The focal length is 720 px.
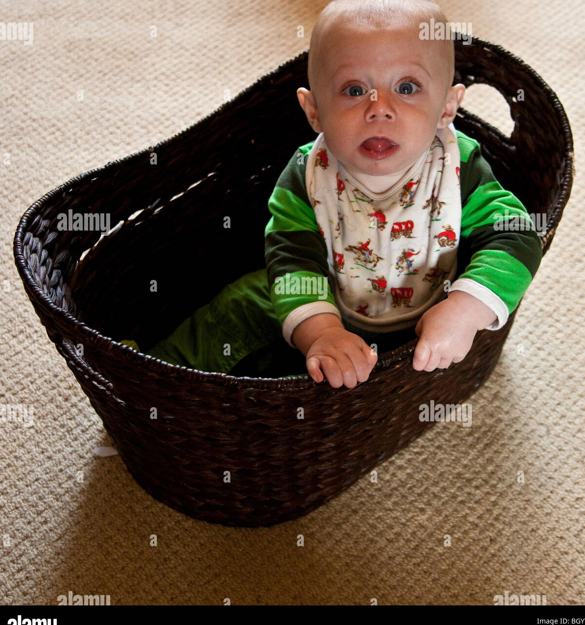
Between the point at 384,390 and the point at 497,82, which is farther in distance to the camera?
the point at 497,82

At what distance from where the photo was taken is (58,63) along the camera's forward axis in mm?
1432

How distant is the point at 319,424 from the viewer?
71 centimetres

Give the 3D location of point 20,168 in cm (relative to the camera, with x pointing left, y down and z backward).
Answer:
(47, -25, -126)

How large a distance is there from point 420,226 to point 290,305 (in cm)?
19

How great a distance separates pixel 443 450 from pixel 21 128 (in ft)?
3.10

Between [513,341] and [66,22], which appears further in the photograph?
[66,22]

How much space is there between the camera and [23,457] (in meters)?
0.93

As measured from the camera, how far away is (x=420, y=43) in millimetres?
728

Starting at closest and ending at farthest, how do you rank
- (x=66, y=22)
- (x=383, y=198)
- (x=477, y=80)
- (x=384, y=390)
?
(x=384, y=390) < (x=383, y=198) < (x=477, y=80) < (x=66, y=22)

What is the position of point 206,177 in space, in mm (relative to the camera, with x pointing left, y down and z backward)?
(118, -186, -993)

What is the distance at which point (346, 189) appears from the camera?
85 cm

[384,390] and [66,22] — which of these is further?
[66,22]

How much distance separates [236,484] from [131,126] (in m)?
0.79

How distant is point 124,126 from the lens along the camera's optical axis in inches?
52.1

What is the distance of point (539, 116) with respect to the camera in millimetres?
906

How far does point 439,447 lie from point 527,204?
1.14 feet

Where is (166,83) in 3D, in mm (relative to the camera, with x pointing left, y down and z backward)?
(244, -443, -1393)

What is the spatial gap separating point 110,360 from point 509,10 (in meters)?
1.26

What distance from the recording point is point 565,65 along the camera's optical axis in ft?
4.59

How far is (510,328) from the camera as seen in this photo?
0.93 metres

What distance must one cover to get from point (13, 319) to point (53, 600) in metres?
0.42

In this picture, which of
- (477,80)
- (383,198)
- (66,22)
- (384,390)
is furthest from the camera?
(66,22)
